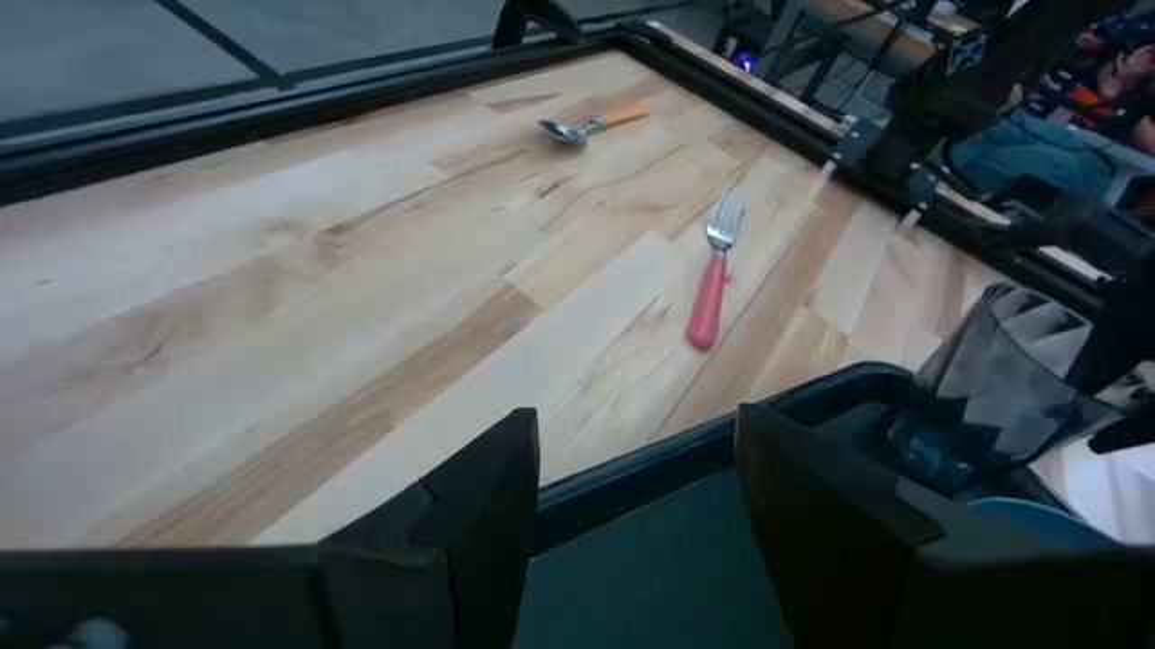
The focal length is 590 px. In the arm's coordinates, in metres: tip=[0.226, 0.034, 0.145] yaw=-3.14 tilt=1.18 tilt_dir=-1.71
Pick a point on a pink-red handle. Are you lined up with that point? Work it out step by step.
Pink-red handle: pixel (708, 307)
Where the gripper would land if lowered vertically: below the picture
Offset right in the picture ≈ 0.139 m
Offset up in the picture ≈ 0.255 m
Picture right, in the arm's axes = (cos(yaw), sin(yaw)) = (cos(-3.14), sin(-3.14)) = (-1.000, -0.002)
Picture up, in the arm's axes = (-sin(yaw), cos(yaw)) = (0.002, -1.000)
Move = offset right × picture right + offset up × picture up = 0.139 × (-1.000, -0.002) + 0.255 × (0.002, -1.000) = (-0.138, -0.255) m
New position = tip + move = (0.226, 0.034) + (-0.138, -0.255) = (0.088, -0.221) m
Distance to move = √((-0.138)² + (-0.255)²) = 0.290 m
Lined up (within 0.02 m)? 0.290 ≥ 0.02, so no
